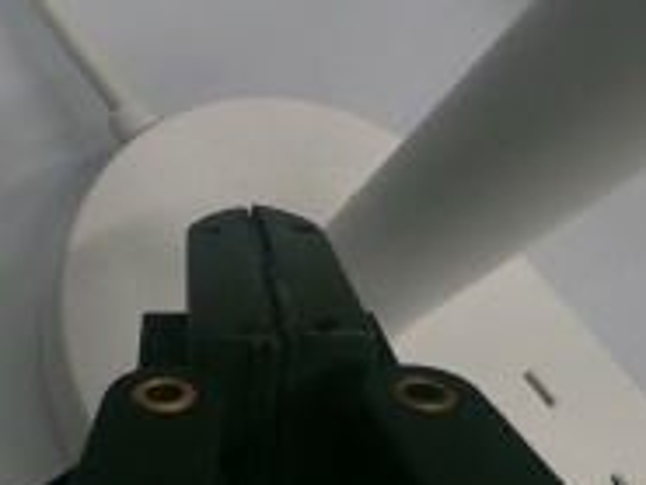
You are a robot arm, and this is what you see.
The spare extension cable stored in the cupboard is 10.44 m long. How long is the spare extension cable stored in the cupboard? 10.44 m
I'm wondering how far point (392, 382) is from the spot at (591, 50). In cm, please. Around 3.7 cm.
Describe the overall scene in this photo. A dark gripper with its jaws closed reaches in from the bottom of the view, over a white object with a rounded end on a pale surface. A thick white tube-like shape slants in from the upper right, and a thin white cord-like piece joins the rounded end at the upper left.
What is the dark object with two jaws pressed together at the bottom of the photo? It is the gripper that the camera is mounted on.
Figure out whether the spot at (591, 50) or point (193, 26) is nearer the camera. The spot at (591, 50).
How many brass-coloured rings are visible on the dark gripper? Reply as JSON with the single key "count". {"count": 2}
